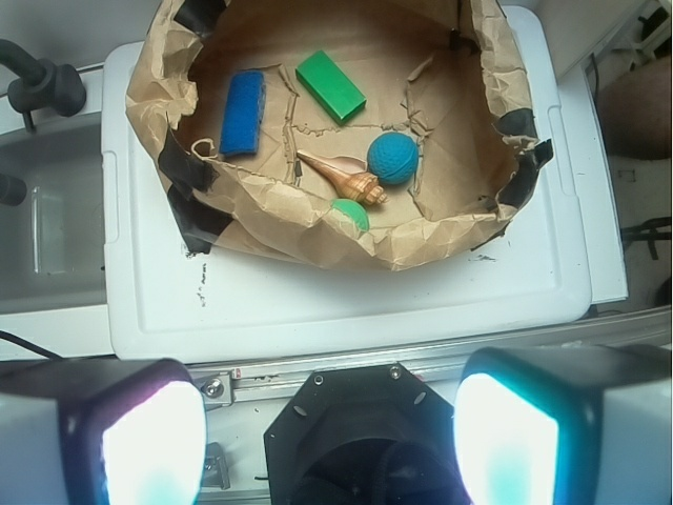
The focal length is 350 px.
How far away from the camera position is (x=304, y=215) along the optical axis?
194mm

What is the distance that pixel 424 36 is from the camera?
0.302m

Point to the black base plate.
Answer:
(359,442)

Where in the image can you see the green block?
(330, 86)

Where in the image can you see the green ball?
[357,213]

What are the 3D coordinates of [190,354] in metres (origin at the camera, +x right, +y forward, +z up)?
(-0.112, 0.299, -0.084)

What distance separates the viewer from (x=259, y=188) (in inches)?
7.73

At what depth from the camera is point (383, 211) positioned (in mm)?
294

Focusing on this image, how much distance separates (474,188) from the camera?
28.6 centimetres

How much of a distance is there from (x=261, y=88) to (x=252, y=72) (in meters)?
0.019

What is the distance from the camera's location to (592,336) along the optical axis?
29.9cm

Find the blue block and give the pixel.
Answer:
[244,112]

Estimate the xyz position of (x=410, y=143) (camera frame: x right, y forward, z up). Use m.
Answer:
(0.073, 0.277, 0.092)

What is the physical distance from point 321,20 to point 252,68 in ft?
0.246

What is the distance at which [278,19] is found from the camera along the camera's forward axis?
29.6 centimetres

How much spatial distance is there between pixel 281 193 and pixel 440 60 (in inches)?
8.58

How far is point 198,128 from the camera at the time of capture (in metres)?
0.305

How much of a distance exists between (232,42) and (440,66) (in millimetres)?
187
